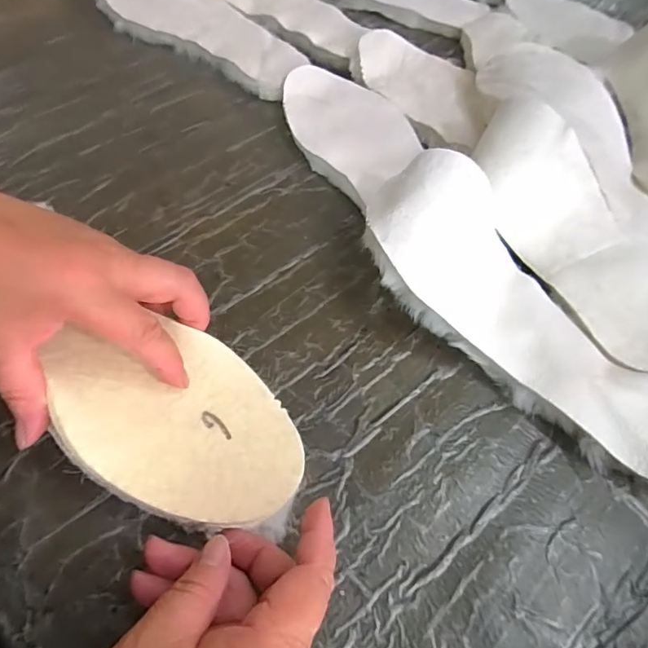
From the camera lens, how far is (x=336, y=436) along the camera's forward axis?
283mm

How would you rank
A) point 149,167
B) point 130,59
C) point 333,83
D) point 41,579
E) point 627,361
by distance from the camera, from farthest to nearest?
1. point 130,59
2. point 333,83
3. point 149,167
4. point 627,361
5. point 41,579

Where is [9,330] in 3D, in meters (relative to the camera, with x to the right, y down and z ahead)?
(-0.144, 0.003, 0.226)

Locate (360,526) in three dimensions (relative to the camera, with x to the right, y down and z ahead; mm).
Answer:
(20, 106, 256)

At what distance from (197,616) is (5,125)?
0.459m

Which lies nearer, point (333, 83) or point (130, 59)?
point (333, 83)

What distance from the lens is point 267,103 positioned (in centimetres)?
45.9

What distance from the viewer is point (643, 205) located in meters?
0.364

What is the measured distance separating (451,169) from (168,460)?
0.793 feet

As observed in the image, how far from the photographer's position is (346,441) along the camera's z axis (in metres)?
0.282

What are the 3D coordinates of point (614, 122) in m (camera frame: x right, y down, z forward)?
(0.241, -0.167, 0.392)

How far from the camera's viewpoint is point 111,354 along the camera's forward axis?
0.281 metres

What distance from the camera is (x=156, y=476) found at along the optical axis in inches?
9.55

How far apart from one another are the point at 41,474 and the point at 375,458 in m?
0.183

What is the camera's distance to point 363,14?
554mm

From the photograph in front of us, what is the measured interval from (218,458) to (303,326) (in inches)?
4.22

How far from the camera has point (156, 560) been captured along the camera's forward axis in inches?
8.78

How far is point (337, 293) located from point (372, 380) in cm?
7.1

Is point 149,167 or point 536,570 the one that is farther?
point 149,167

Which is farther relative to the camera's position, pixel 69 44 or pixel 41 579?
pixel 69 44

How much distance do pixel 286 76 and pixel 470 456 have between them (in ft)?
1.241

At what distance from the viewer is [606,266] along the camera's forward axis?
0.326 meters

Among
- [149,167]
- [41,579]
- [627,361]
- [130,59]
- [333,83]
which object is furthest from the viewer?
[130,59]
